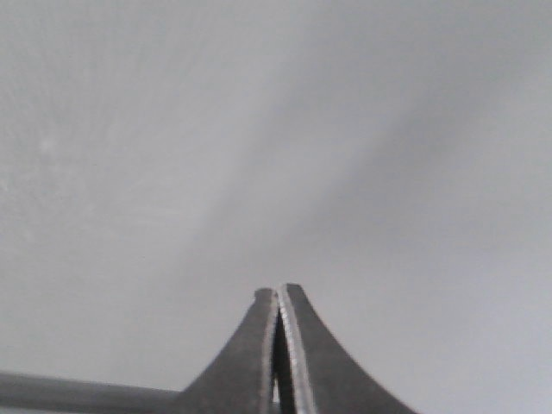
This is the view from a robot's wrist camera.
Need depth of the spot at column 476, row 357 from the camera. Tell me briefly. Somewhere near 27.6 centimetres.
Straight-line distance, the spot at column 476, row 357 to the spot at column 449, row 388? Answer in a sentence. I'd say 3.0 centimetres.
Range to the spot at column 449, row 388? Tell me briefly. Somewhere near 28.7 centimetres.
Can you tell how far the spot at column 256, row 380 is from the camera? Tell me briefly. 7.0 centimetres from the camera.
